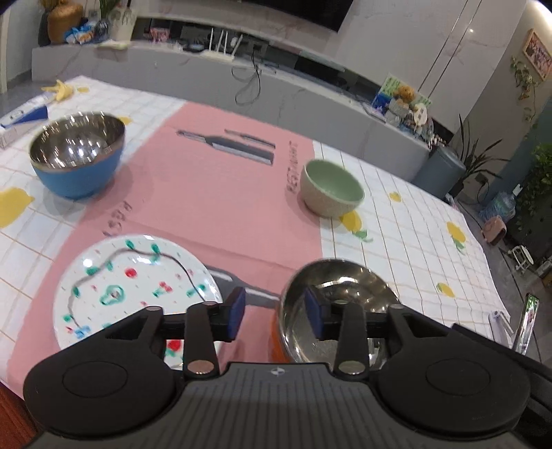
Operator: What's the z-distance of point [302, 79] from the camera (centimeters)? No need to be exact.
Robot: 142 centimeters
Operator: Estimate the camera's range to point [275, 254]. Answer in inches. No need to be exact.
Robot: 12 inches
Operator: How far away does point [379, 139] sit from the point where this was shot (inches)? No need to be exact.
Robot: 57 inches
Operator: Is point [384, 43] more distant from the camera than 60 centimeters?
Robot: yes
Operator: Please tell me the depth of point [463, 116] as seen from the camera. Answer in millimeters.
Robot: 1435 millimeters
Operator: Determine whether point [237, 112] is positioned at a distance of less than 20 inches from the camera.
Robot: no
